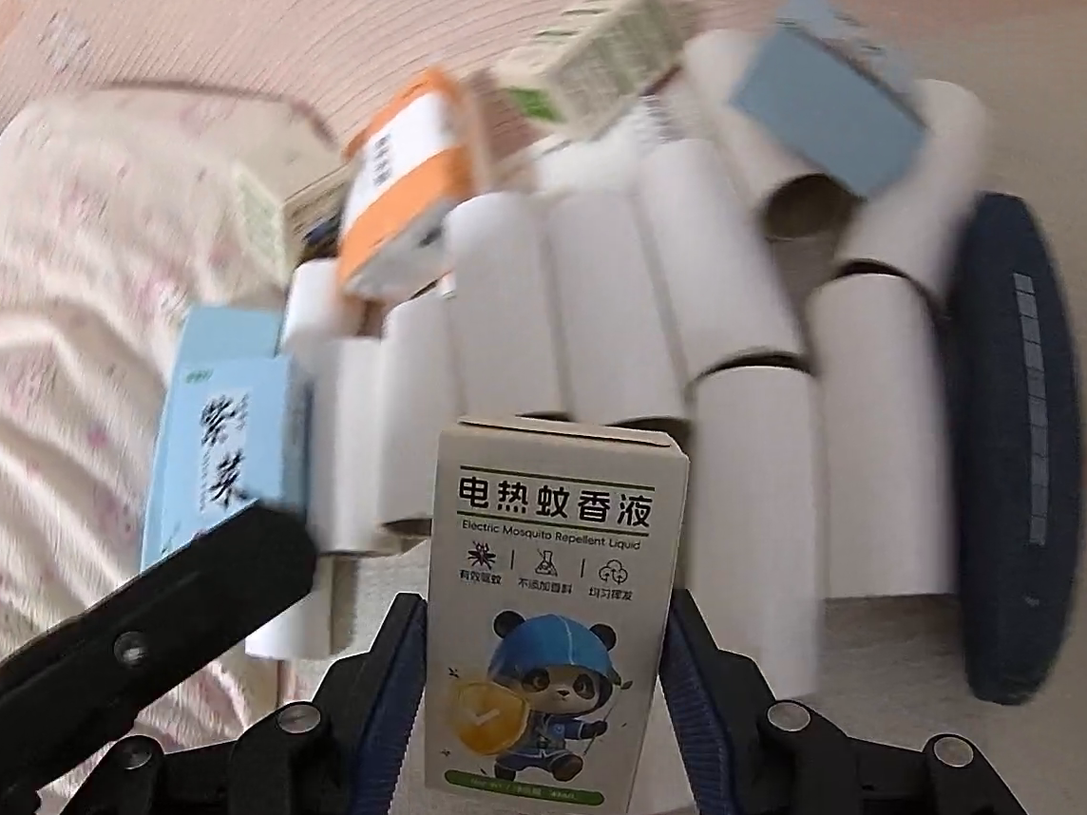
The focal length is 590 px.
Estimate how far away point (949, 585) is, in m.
0.13
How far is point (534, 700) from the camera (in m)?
0.11
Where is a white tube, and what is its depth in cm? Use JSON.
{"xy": [910, 228], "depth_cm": 14.0}
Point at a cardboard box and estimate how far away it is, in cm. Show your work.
Pixel: (557, 523)
Edge pixels: (430, 604), (663, 628)
Size in pixels = √((663 - 430)² + (628 - 604)²) = 234 px
Real size ≈ 4.5 cm
Depth = focal length × real size / size in pixels = 590 × 4.5 / 234 = 11.3 cm
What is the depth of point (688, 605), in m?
0.11
